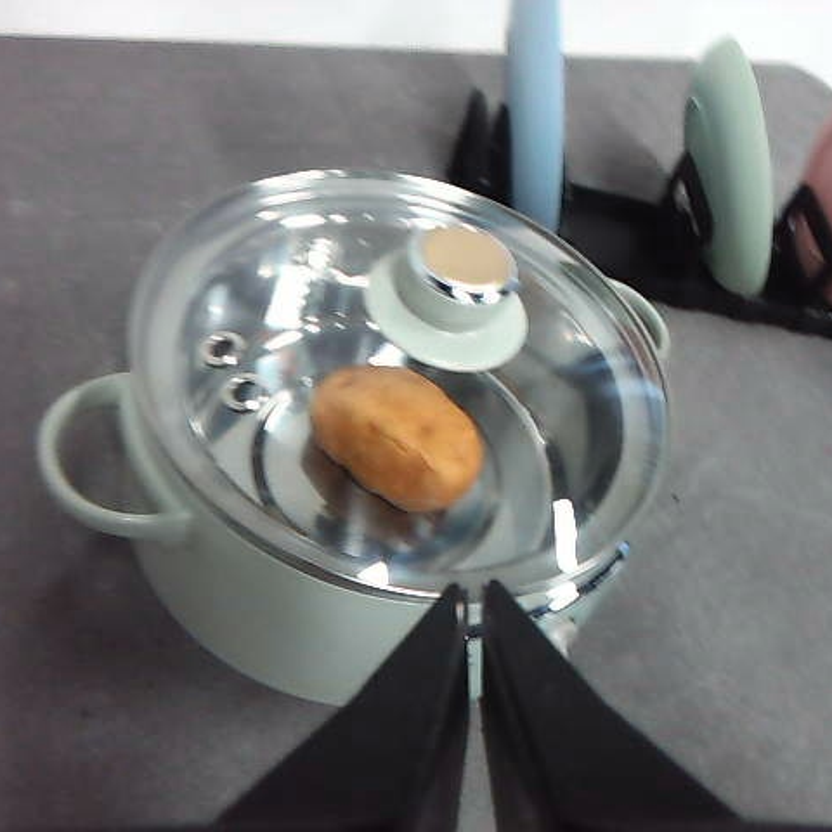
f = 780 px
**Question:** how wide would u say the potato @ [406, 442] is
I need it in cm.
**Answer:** Around 6.1 centimeters across.

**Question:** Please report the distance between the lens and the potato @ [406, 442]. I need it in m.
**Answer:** It's 0.372 meters away.

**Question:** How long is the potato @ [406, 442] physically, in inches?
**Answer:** Best guess, 3.5 inches.

